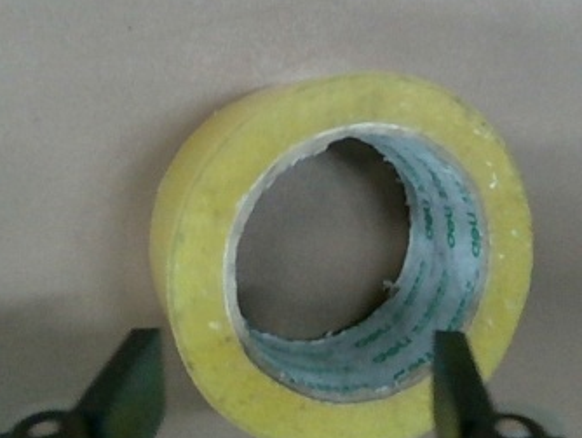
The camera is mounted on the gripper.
Can you estimate how wide the tape actually is, in inches?
Answer: About 4.3 in
Range to the tape, in inches?
Answer: About 7.3 in
